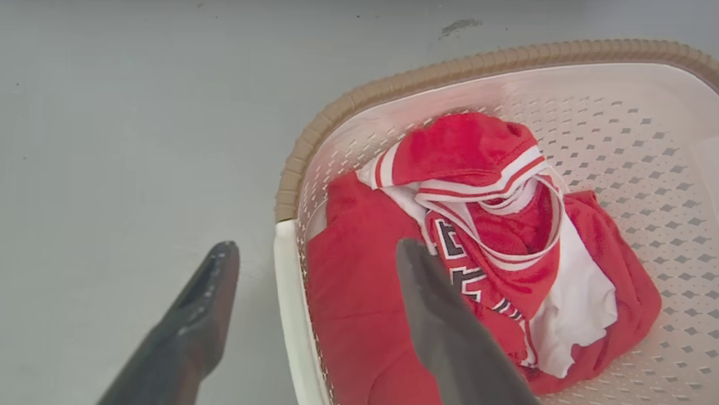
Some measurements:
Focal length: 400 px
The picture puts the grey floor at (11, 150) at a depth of 32.4 centimetres.
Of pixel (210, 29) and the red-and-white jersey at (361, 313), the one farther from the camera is pixel (210, 29).
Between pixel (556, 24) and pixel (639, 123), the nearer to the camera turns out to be pixel (639, 123).
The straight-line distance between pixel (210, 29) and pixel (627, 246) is 42.1 centimetres.
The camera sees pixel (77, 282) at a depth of 31.1 centimetres.
